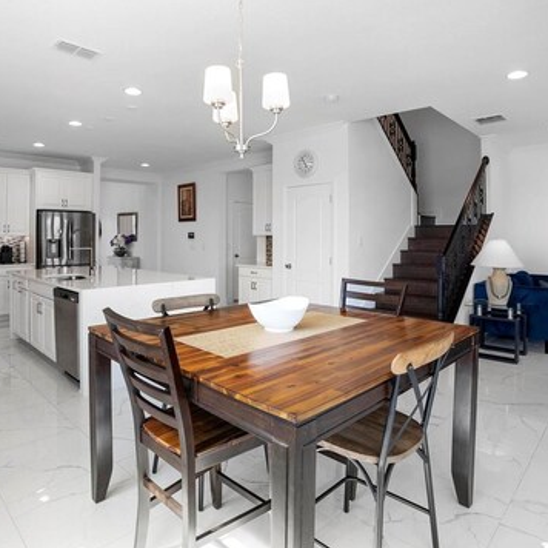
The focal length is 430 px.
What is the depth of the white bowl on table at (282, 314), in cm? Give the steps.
Edges: (250, 313), (309, 302)
True span ≈ 29.0 cm
Span in pixels = √((309 − 250)² + (313 − 302)²) = 60 px
Depth = focal length × true span / span in pixels = 430 × 29.0 / 60 = 207.8 cm
